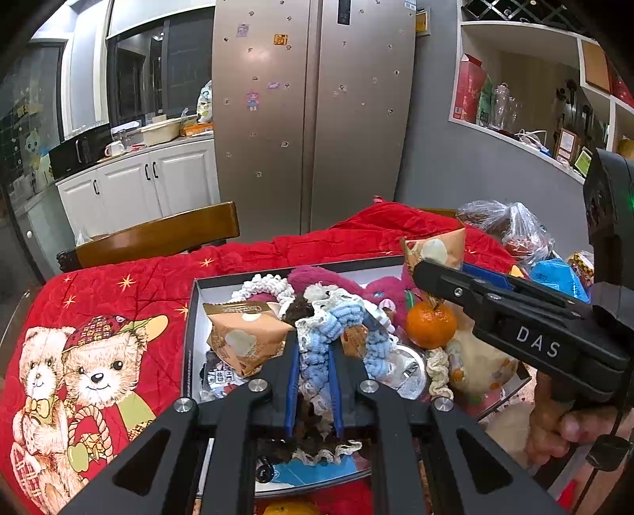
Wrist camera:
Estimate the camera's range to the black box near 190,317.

0.211 meters.

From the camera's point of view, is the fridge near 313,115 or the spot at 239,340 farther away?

The fridge near 313,115.

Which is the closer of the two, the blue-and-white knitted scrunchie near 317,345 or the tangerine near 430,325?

The blue-and-white knitted scrunchie.

